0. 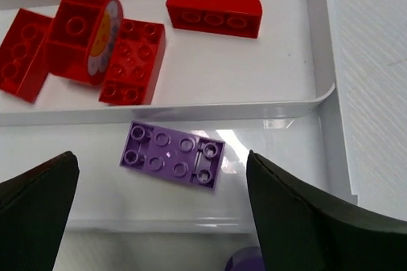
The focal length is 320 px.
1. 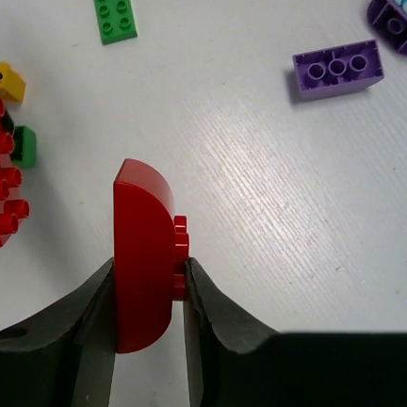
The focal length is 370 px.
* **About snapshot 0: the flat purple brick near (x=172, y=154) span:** 6.3cm
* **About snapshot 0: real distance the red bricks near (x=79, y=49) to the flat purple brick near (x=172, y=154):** 8.9cm
